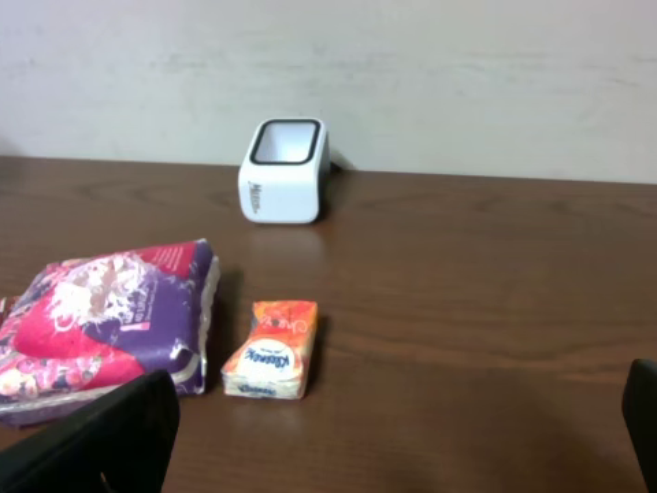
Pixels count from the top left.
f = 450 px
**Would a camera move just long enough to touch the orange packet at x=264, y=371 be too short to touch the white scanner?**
yes

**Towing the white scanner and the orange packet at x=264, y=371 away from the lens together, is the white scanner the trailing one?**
no

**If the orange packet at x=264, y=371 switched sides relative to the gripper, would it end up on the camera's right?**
yes

